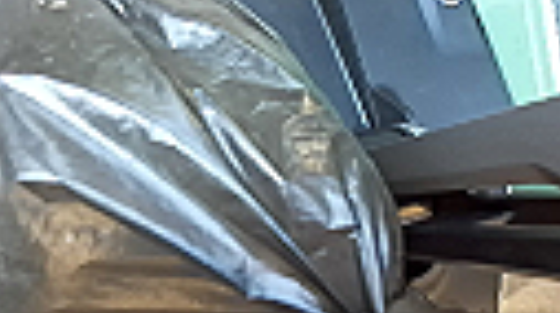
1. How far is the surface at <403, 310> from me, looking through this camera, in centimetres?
Maybe 11 centimetres.
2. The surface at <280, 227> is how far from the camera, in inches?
The camera is 5 inches from the surface at <280, 227>.
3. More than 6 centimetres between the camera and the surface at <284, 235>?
yes
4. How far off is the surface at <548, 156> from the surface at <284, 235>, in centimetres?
I get 12 centimetres.
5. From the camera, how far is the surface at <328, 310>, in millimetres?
I'd say 120 millimetres.
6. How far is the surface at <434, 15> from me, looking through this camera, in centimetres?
58 centimetres.
